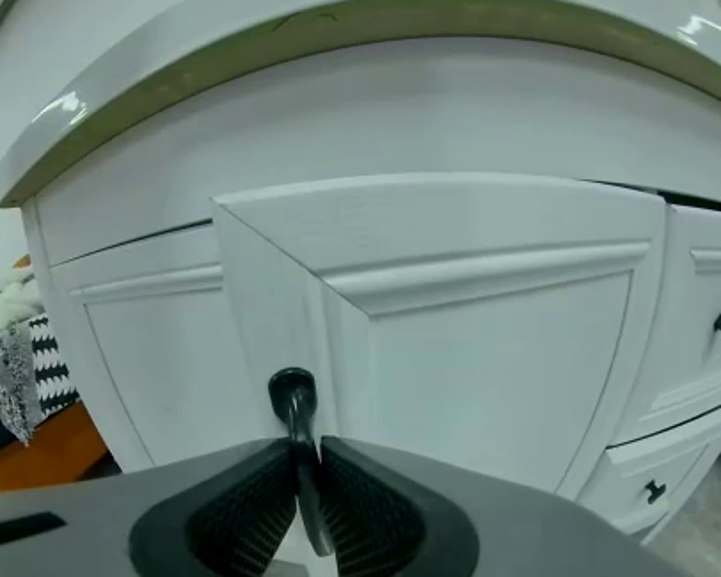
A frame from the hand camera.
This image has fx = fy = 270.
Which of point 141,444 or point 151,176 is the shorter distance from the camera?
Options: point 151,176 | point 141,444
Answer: point 151,176
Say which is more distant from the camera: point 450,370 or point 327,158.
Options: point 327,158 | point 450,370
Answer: point 450,370
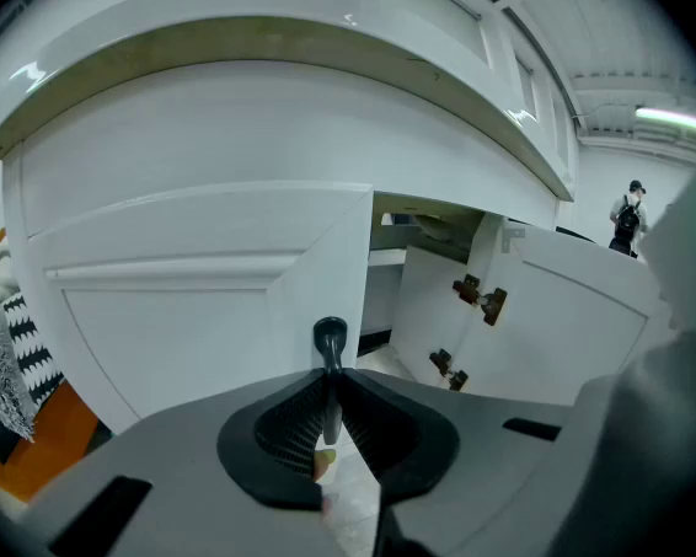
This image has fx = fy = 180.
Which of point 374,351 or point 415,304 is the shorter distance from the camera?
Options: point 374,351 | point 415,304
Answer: point 415,304
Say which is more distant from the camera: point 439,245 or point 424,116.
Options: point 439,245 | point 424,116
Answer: point 439,245
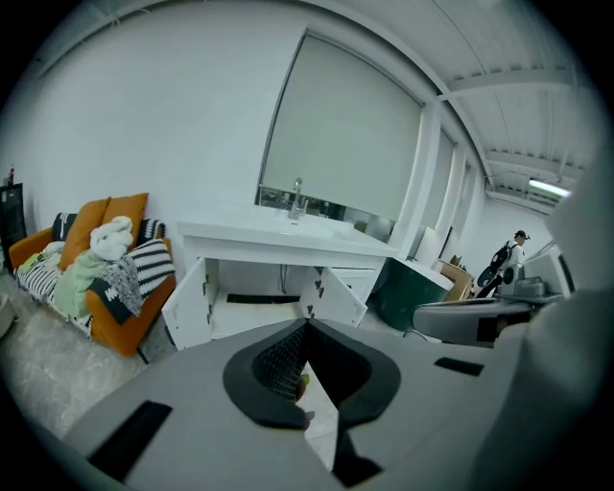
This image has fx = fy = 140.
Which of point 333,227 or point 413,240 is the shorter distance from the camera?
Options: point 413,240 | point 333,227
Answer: point 333,227
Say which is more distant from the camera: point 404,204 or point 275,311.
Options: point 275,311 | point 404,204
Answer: point 404,204
